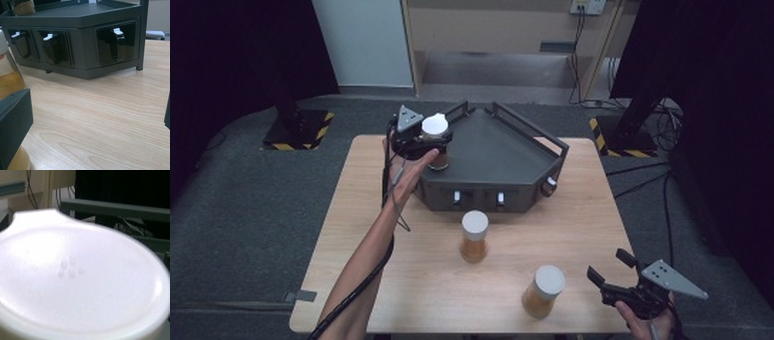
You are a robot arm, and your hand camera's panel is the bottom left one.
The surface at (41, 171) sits 1.4 meters from the camera.
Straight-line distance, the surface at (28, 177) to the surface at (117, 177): 0.5 meters.
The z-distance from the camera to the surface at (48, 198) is 1.5 meters.
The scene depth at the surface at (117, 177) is 1.2 meters.
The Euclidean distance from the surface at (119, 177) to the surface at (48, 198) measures 0.4 meters.
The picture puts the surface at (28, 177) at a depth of 1.4 meters.
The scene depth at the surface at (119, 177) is 1.3 meters.
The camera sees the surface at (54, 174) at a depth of 1.4 meters.
